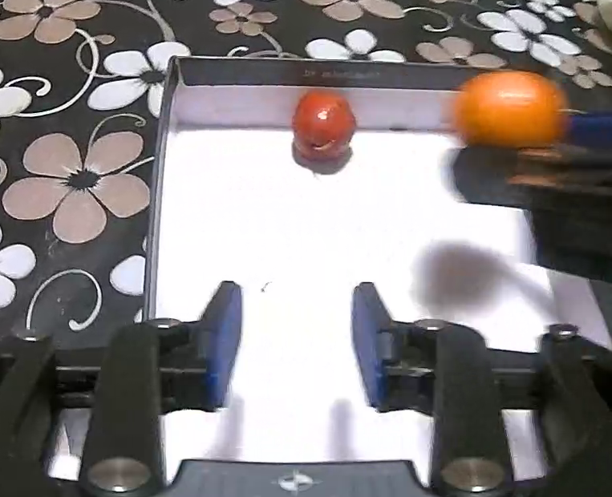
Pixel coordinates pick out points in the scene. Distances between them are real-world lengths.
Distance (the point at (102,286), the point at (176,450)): 7.6 cm
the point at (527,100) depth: 17.5 cm
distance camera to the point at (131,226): 25.5 cm
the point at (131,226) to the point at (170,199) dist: 2.2 cm
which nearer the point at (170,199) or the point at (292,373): the point at (292,373)
